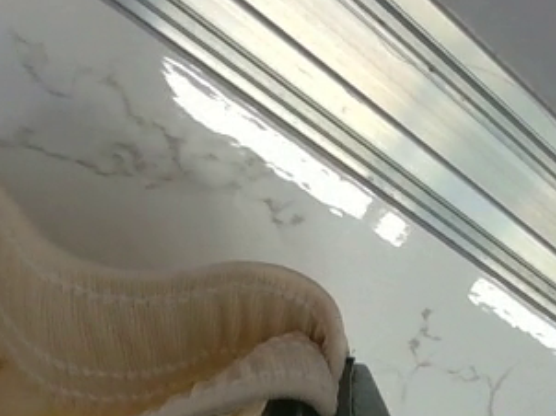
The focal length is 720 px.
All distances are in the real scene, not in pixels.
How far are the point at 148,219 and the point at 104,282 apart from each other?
3.3 centimetres

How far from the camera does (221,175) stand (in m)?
0.18

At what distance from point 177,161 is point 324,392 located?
0.07 meters

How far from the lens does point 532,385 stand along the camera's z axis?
228mm

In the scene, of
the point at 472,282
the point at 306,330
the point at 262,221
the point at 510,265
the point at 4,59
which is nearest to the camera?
the point at 306,330

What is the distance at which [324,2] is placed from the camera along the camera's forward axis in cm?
22.1

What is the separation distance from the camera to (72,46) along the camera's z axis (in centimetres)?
15.9

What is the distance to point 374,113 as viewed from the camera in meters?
0.20

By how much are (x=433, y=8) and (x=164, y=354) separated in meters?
0.15

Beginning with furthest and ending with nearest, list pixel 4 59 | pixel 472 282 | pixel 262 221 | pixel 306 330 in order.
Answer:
pixel 472 282
pixel 262 221
pixel 4 59
pixel 306 330

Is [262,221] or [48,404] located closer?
[48,404]

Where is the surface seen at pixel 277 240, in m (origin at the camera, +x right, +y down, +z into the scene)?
(0.000, 0.009, 0.186)

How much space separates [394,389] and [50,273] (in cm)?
11.2

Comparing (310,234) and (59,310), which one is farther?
(310,234)

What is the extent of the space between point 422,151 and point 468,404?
82 millimetres

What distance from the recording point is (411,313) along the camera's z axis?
0.673 feet

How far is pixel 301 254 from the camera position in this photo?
189mm

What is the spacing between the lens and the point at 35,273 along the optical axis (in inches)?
5.81

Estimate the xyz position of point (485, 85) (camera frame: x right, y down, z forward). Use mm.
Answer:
(71, -42, 246)

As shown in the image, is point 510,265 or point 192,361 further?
point 510,265

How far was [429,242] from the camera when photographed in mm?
199

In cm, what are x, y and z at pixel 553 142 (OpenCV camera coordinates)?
(10.1, -2.4, 26.0)

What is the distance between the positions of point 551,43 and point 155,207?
0.12 meters
